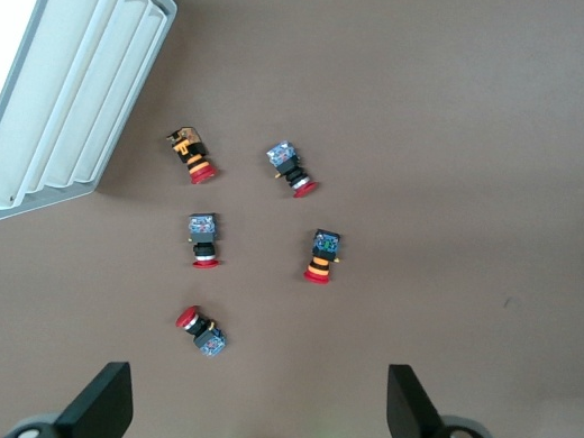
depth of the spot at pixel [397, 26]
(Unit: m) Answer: 0.603 metres
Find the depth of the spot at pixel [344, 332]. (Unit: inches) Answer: 27.0 inches
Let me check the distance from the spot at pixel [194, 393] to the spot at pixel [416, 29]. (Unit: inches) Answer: 25.4 inches
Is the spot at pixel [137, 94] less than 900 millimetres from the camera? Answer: yes
